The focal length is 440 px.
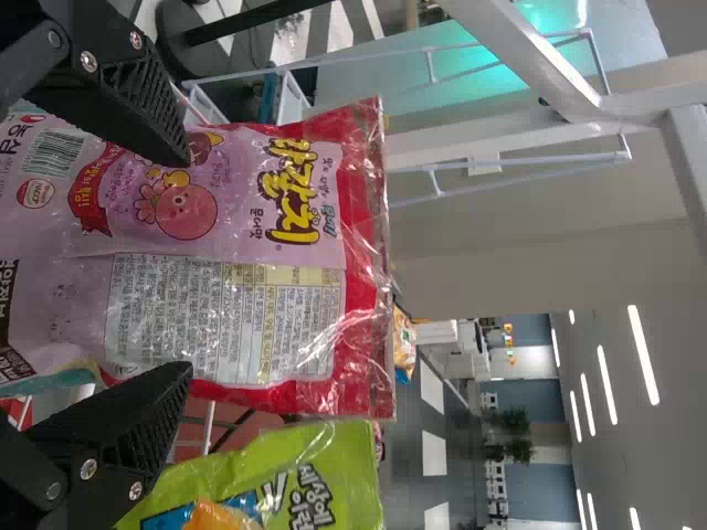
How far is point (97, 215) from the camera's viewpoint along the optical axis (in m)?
0.183

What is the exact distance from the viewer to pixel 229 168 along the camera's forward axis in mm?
202

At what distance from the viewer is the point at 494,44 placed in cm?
18.7

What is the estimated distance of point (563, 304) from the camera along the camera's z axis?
2003mm

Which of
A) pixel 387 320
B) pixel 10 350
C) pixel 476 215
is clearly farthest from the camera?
pixel 476 215

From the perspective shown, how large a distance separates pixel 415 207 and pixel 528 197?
15.71 inches

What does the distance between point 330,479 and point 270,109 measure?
232.4cm

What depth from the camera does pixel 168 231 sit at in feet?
0.615

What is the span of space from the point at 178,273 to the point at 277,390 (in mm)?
71

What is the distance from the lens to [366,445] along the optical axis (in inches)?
8.23

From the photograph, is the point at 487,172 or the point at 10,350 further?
the point at 487,172

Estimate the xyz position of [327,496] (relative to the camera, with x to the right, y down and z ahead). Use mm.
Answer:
(-14, 104, 191)

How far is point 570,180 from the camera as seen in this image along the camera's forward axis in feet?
4.805

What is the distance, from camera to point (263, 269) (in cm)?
19.9

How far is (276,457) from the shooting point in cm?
19.2

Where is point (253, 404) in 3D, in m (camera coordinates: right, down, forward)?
(-0.049, 0.067, 0.204)

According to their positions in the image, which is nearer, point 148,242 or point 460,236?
point 148,242

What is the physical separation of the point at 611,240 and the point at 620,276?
0.355 meters

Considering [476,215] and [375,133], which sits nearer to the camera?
[375,133]

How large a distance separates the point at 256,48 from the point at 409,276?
1728mm

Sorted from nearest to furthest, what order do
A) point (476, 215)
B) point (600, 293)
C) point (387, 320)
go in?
point (387, 320) → point (476, 215) → point (600, 293)

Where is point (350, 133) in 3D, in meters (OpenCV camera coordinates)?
(-0.004, -0.071, 0.238)
